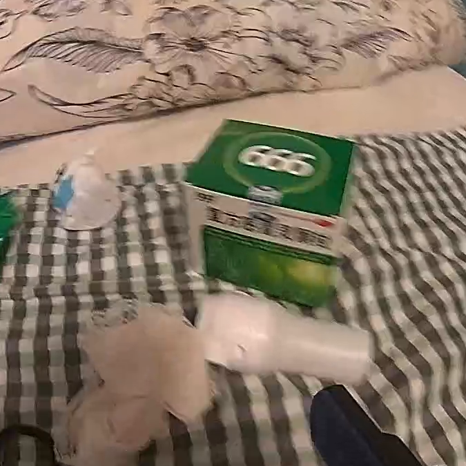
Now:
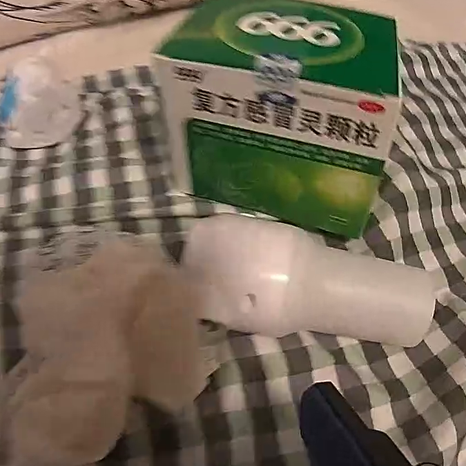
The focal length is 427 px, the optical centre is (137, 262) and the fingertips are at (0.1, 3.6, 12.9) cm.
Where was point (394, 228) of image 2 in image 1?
[351, 299]
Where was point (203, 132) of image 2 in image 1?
[213, 234]
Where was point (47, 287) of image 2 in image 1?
[99, 339]
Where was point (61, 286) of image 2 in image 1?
[110, 339]
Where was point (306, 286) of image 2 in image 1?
[279, 342]
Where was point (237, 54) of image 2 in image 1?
[238, 184]
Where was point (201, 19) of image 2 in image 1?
[215, 151]
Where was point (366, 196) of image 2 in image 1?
[326, 279]
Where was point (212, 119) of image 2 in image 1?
[220, 227]
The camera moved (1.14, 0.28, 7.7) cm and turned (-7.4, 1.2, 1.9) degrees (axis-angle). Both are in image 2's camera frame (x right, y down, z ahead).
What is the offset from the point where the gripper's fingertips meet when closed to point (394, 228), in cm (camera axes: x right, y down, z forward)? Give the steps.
In image 1: (351, 299)
Lens distortion: too large to triangulate
Depth by eye ~ 16.8 cm
Right of the camera ~ 11.7 cm
Down from the camera ~ -1.6 cm
From the fingertips = (right, down, depth) - fingertips = (11.7, -1.6, 16.8) - (0.1, 3.6, 12.9) = (11.6, -5.2, 3.9) cm
Is that point where the fingertips would close? no
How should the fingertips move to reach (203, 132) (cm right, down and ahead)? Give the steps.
In image 1: (213, 234)
Lens distortion: too large to triangulate
Depth by eye ~ 16.2 cm
Right of the camera ~ 2.6 cm
Down from the camera ~ -5.1 cm
From the fingertips = (right, down, depth) - fingertips = (2.6, -5.1, 16.2) - (0.1, 3.6, 12.9) = (2.5, -8.7, 3.3) cm
Is that point where the fingertips would close? no
